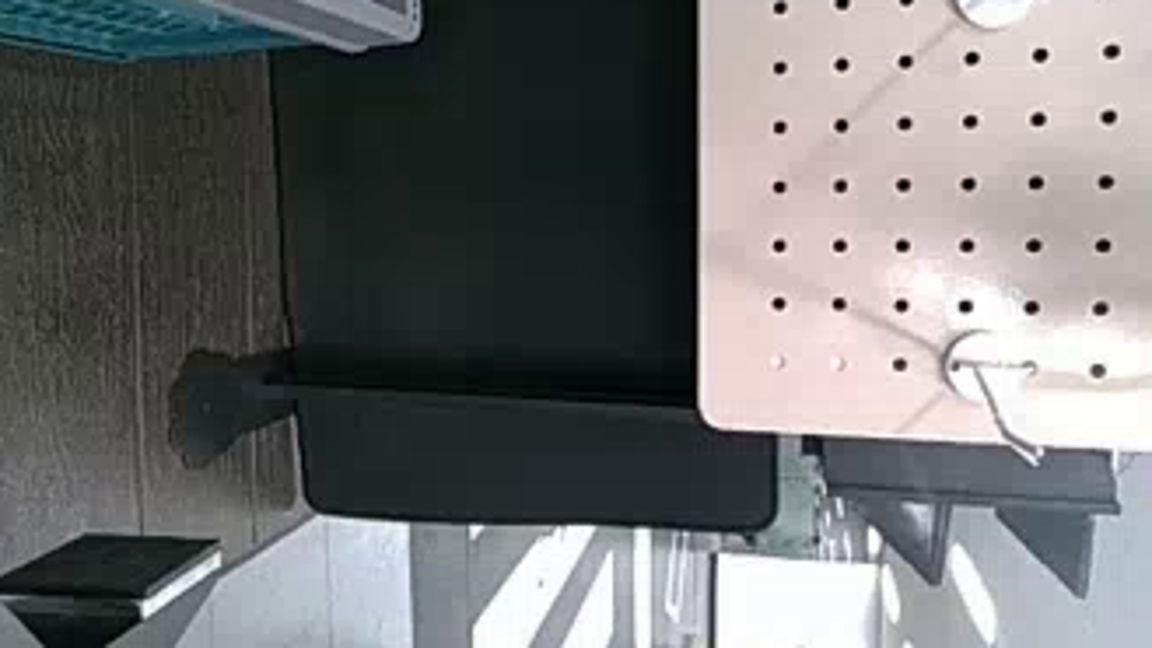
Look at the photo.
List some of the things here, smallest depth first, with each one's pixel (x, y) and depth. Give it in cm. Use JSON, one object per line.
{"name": "metal pegboard hook", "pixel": [978, 369], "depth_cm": 34.2}
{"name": "black panel", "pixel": [915, 471], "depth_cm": 180.9}

